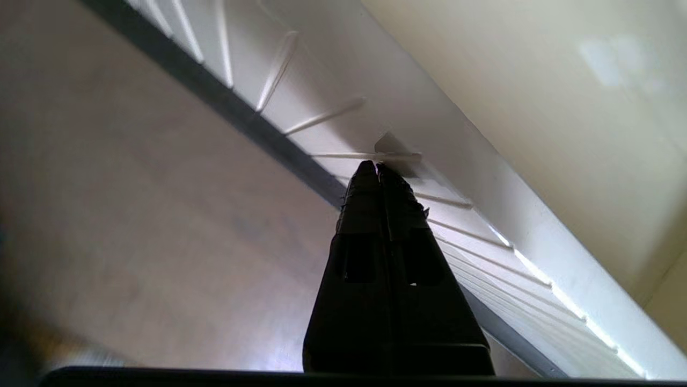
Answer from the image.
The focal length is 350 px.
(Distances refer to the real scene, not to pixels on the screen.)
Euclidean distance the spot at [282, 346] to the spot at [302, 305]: 63 millimetres.
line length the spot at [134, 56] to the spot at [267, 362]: 420 millimetres.
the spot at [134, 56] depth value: 390 millimetres.
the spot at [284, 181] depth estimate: 454 millimetres.
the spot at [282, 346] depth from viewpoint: 486 millimetres.
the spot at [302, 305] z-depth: 501 millimetres.
